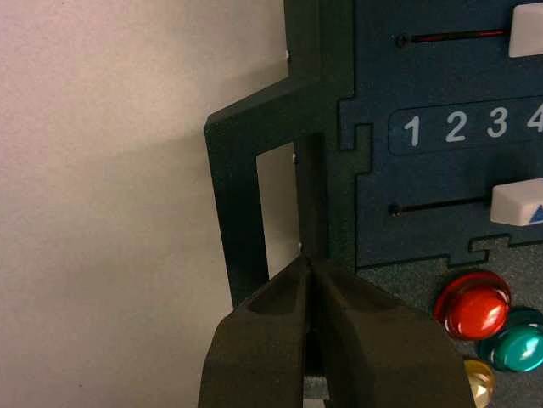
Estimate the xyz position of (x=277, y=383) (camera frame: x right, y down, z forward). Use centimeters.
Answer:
(0.1, 3.4, 6.8)

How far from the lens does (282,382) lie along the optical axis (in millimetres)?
68

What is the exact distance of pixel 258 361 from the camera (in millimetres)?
70

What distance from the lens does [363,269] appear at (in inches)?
5.51

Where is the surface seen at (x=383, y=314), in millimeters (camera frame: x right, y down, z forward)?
(26, 26, 85)

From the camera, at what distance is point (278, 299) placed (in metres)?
0.096

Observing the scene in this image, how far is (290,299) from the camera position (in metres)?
0.096

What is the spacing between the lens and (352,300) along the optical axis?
94 millimetres

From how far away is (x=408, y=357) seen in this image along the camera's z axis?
0.070 metres

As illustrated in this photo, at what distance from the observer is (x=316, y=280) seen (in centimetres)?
12.0

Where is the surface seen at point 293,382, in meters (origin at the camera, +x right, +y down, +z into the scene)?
(0.004, 0.033, 0.068)

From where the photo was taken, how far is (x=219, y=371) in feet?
0.228

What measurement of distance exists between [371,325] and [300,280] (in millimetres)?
33
